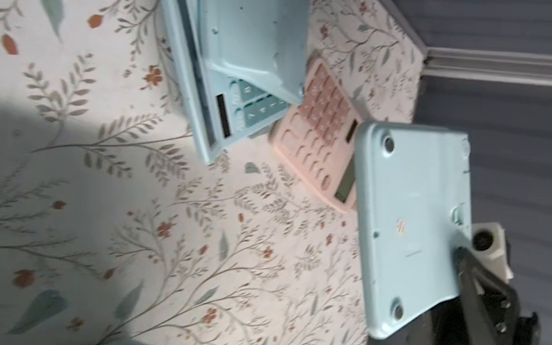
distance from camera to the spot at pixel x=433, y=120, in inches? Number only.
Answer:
29.7
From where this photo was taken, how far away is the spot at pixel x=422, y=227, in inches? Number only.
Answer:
9.1
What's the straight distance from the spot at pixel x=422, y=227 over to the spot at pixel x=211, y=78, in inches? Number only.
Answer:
7.7
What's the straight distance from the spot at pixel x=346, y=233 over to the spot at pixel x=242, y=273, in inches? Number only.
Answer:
8.1
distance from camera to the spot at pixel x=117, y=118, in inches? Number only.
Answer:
12.2
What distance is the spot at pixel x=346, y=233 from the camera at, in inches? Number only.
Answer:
22.7
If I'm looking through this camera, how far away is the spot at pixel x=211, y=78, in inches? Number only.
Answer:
13.0
